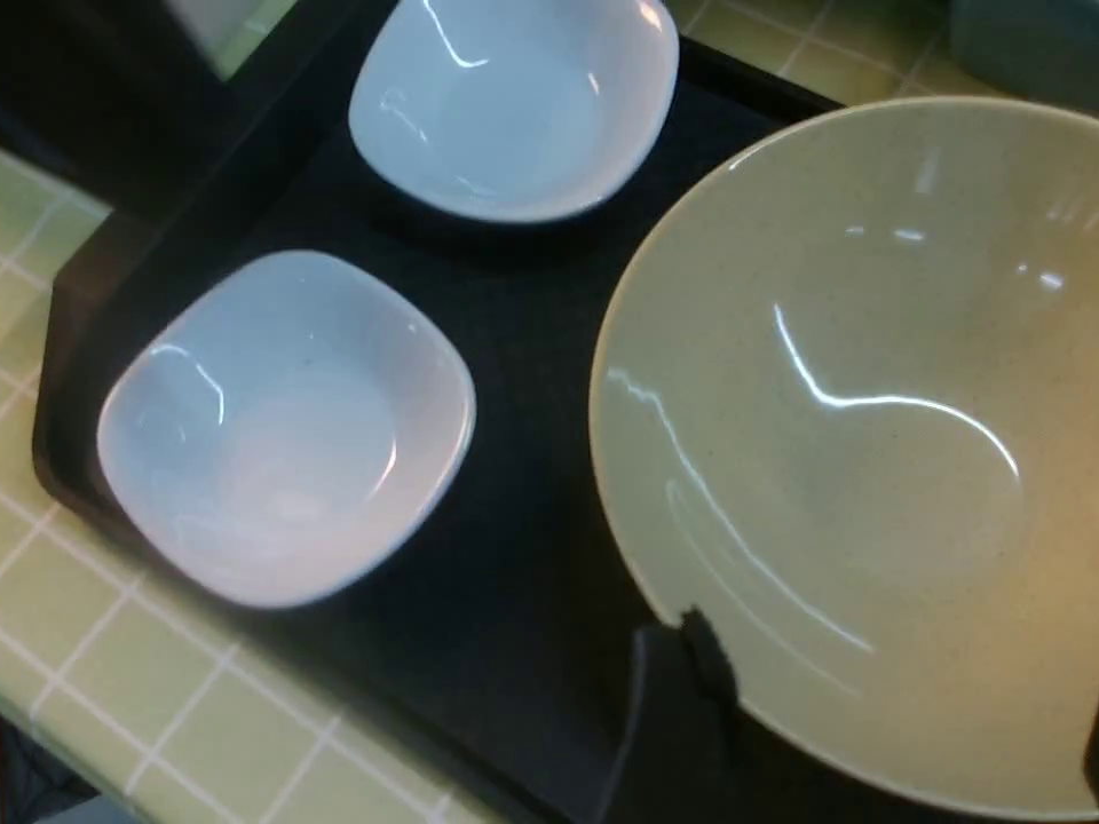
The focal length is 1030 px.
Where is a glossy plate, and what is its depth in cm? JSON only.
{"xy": [291, 410], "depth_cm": 38.7}
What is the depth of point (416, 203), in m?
0.417
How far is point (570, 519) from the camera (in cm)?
36.4
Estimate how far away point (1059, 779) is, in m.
0.259
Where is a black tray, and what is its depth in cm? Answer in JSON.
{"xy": [468, 644], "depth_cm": 35.3}
